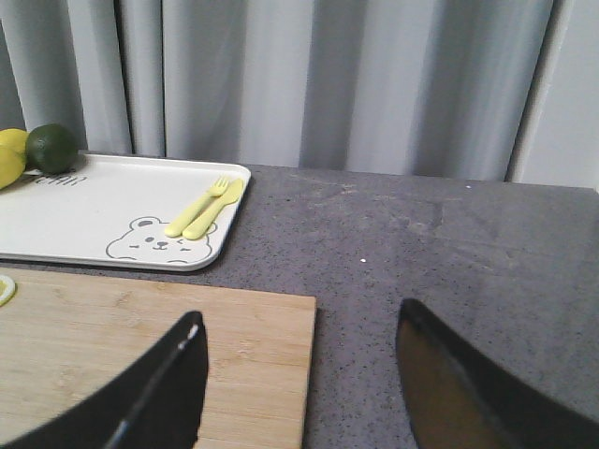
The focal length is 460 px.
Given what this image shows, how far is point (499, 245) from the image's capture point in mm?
546

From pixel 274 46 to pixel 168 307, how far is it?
1.414ft

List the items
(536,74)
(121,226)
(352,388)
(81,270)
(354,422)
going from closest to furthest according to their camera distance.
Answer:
(354,422) < (352,388) < (81,270) < (121,226) < (536,74)

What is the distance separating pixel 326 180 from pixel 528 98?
0.315 meters

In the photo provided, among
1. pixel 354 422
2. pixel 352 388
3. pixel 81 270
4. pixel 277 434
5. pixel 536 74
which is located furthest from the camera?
pixel 536 74

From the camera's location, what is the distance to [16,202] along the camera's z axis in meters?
0.588

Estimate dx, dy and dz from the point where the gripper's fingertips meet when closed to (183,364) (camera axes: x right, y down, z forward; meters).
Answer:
(-0.025, -0.002, -0.026)

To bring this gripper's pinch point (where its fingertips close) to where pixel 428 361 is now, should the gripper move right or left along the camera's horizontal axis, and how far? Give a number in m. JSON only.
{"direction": "right", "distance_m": 0.023}

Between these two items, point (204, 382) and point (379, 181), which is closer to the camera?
point (204, 382)

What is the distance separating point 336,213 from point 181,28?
341 millimetres

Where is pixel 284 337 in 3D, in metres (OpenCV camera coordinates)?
(-0.010, 0.101, 0.379)

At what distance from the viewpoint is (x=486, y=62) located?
0.658m

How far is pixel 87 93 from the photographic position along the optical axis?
72.3 centimetres

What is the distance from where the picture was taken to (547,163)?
68.3 centimetres

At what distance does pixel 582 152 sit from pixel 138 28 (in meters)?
0.658

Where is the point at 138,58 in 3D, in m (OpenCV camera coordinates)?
(-0.230, -0.226, 0.676)

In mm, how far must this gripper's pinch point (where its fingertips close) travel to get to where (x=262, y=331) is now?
276

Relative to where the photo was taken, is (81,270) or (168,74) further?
(168,74)

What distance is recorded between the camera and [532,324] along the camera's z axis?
0.428 m

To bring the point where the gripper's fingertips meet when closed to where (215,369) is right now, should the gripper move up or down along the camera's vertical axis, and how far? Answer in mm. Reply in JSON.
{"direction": "down", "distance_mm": 85}

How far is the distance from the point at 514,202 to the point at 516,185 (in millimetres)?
63

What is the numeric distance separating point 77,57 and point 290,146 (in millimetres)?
346

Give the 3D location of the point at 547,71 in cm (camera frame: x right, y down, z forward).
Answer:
(34.2, -19.3, 63.2)

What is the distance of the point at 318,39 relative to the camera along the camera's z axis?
2.127 feet

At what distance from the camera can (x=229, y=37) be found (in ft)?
2.285

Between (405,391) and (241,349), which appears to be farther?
(241,349)

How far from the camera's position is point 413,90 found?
2.205 ft
